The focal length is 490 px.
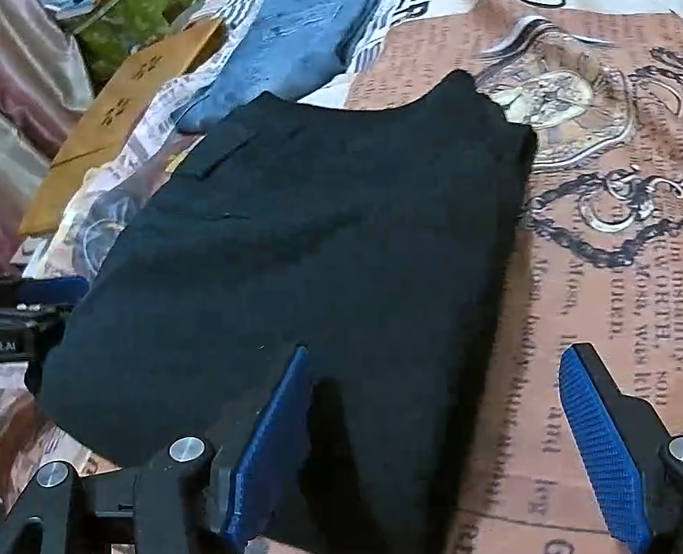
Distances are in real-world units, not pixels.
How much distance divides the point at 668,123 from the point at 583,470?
19.5cm

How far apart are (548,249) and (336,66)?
0.315 metres

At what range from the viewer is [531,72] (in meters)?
0.304

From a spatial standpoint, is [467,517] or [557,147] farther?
[557,147]

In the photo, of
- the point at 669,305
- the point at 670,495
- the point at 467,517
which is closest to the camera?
the point at 670,495

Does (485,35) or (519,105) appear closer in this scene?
(519,105)

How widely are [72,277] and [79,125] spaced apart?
774mm

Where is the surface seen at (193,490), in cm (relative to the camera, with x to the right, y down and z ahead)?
(-2.5, 3.5, 7.2)

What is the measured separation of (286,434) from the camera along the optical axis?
0.091 metres

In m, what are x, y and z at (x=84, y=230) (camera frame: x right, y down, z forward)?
(-0.292, -0.046, 0.492)

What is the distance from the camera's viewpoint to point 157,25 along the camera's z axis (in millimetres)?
1440

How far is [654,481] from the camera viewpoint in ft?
0.203

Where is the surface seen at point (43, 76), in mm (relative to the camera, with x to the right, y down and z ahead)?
(-1169, -705, 1481)

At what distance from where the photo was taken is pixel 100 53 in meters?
1.581

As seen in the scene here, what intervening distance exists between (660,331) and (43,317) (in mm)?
294

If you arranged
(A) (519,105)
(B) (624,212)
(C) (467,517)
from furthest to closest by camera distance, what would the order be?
(A) (519,105) > (B) (624,212) > (C) (467,517)

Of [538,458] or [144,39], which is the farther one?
[144,39]

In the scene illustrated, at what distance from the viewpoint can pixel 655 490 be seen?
0.060 m

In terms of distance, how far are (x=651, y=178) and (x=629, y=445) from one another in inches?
7.63

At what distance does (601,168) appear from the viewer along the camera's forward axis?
0.225 metres

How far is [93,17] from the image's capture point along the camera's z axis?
1426 mm

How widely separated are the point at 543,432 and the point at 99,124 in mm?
963

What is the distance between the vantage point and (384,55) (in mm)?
401
